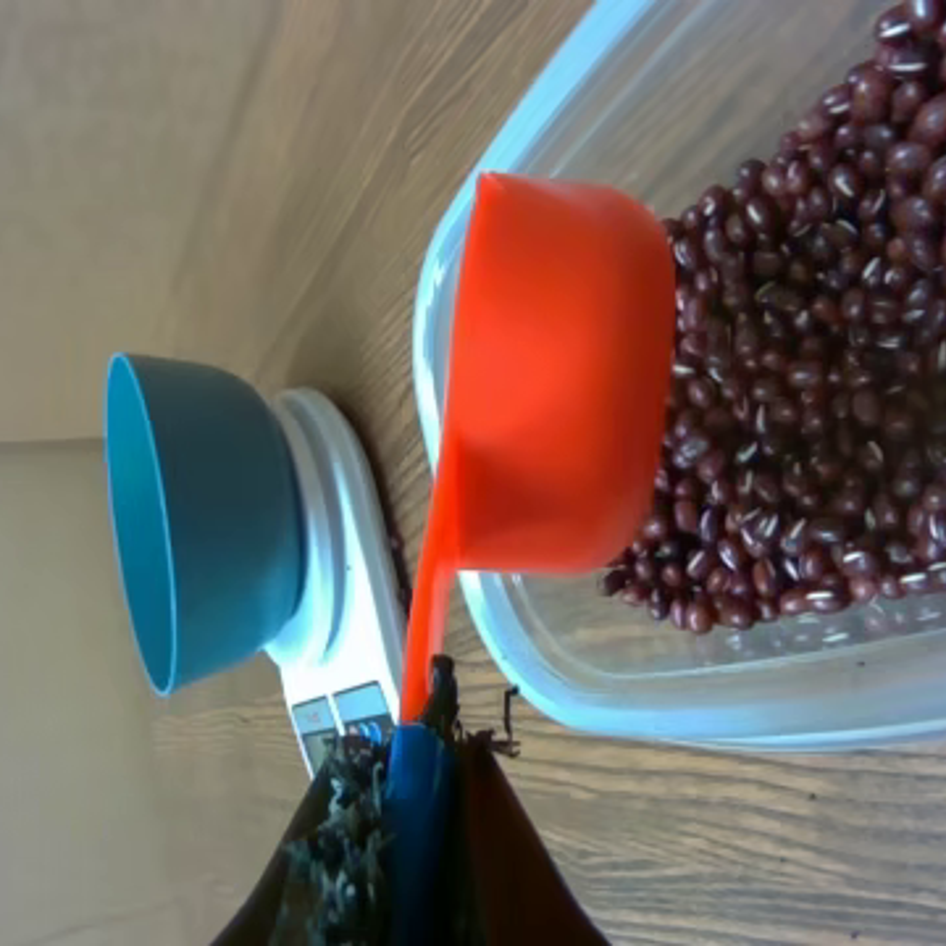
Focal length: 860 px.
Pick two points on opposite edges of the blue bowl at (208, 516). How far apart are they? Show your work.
True size ≈ 13.9 cm
Edges: (189, 363), (223, 669)
Size in pixels = √((223 - 189)² + (669 - 363)²) = 308 px
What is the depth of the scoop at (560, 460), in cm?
12.4
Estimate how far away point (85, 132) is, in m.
0.56
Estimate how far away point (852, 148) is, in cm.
15.1
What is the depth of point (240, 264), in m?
0.58
